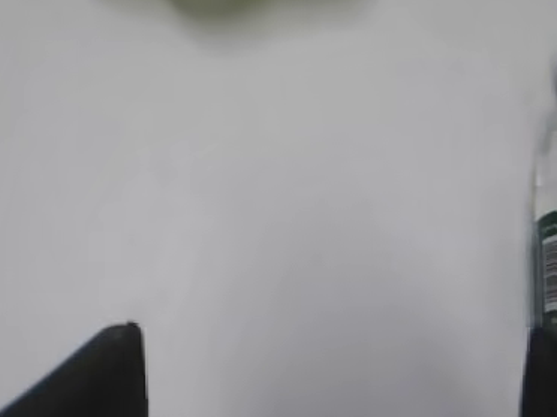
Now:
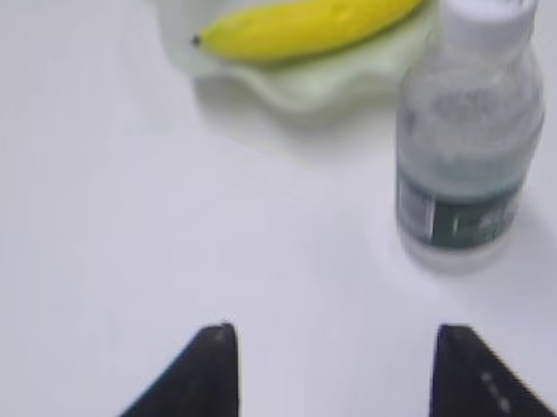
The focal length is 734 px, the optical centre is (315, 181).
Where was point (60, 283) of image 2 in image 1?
out of view
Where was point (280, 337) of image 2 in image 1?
[178, 237]
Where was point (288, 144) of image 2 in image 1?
[188, 25]
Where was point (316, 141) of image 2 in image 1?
[219, 23]
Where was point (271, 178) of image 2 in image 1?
[169, 64]
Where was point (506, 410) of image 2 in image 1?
on the gripper
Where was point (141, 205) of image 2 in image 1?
[21, 88]
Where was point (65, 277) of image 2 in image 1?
out of view
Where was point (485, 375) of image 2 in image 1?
on the gripper
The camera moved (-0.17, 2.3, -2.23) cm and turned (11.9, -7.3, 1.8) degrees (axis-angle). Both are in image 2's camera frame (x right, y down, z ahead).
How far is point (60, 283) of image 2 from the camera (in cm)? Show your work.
In image 1: out of view, so can't triangulate
Estimated depth: about 38.9 cm
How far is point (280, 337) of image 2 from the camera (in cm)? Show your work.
In image 1: (178, 237)
Lens distortion: small
With the camera's turn undone = (178, 237) rotated by (-11.9, 7.3, -1.8) degrees = (274, 396)
Disparity in y = 396 - 337 = 59 px
Pixels from centre = 396 - 181 = 215 px
Depth = (focal length * move down - pixels from centre * move ahead) / disparity = (734 * 2.3 - 215 * (-2.23)) / 59 = (1688.2 - (-479.45)) / 59 = 2167.65 / 59 = 36.7 cm
